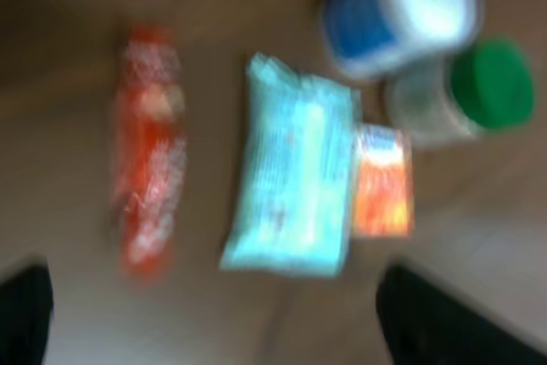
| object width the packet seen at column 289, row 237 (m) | 0.078 |
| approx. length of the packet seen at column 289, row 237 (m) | 0.144 |
